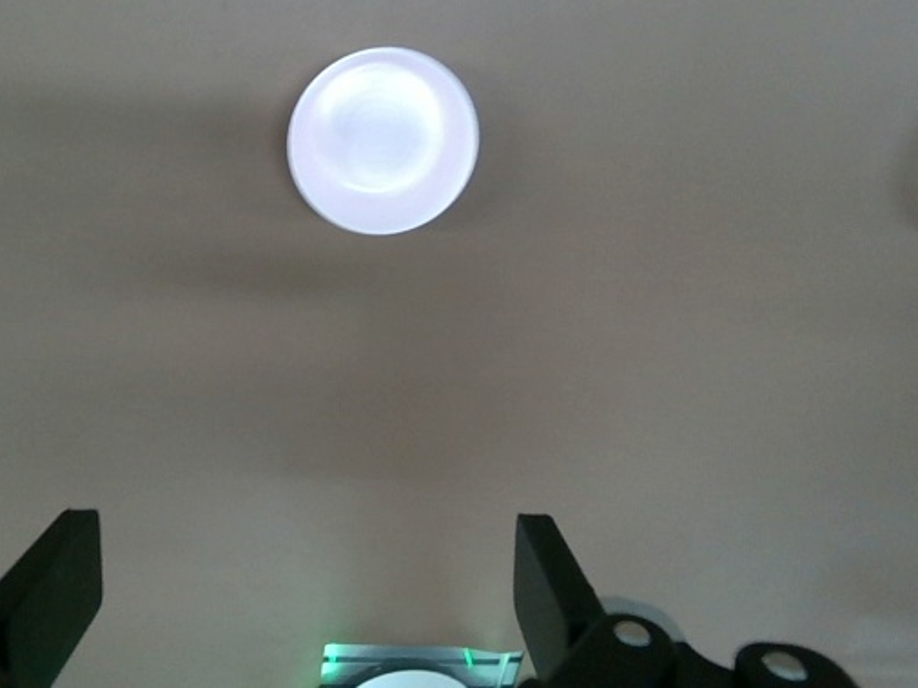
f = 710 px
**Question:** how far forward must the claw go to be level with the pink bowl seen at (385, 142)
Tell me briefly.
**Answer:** Looks like 33.6 cm.

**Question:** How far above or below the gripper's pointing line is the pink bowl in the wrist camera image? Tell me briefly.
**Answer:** 11.5 cm up.

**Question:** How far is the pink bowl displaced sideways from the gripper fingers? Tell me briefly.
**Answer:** Approximately 3.0 cm to the right.

